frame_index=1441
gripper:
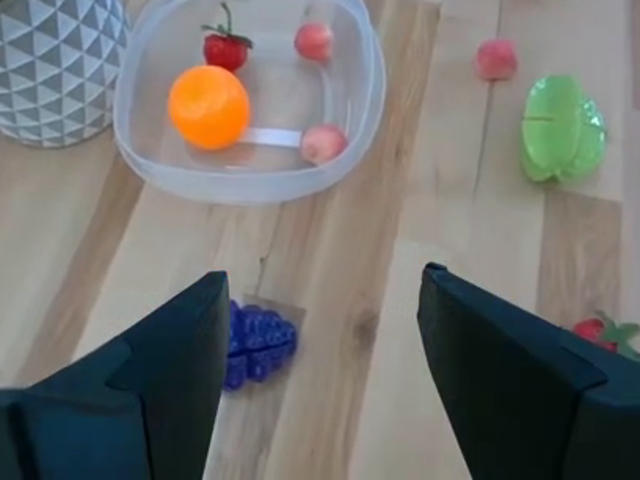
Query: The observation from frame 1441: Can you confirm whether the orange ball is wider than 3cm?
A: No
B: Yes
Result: B
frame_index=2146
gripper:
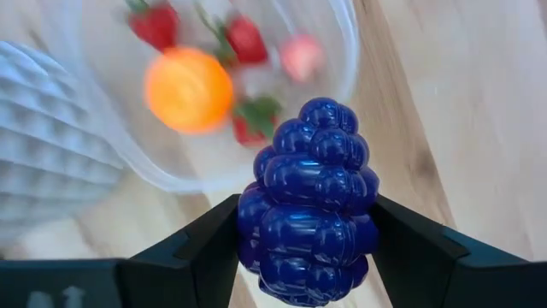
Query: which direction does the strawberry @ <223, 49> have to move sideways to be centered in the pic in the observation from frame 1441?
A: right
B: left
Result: A
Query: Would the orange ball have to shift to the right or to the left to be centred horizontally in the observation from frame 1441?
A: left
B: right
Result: B
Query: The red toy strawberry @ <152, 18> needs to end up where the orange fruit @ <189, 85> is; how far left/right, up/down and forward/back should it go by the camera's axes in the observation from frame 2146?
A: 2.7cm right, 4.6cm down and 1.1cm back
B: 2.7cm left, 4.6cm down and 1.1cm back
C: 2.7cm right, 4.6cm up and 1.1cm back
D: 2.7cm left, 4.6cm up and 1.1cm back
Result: A
